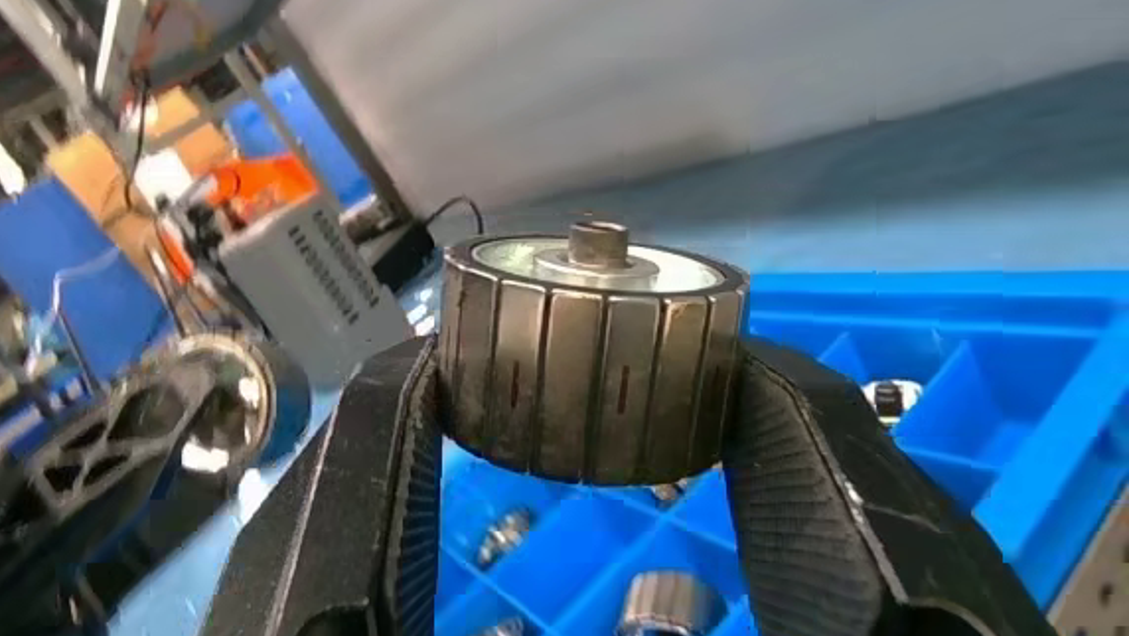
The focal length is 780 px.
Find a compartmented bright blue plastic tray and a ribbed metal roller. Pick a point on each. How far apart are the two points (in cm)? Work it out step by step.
Compartmented bright blue plastic tray: pixel (1013, 352), depth ≈ 25.0 cm
Ribbed metal roller: pixel (587, 342), depth ≈ 7.9 cm
Gap across the image ≈ 16.1 cm
Depth gap = 25.0 - 7.9 = 17.1 cm
Total distance = sqrt(gap across the image^2 + depth gap^2) = sqrt(16.1^2 + 17.1^2) = 23.5 cm
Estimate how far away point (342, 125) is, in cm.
125.0
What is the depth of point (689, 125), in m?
0.741
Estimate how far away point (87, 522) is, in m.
0.148
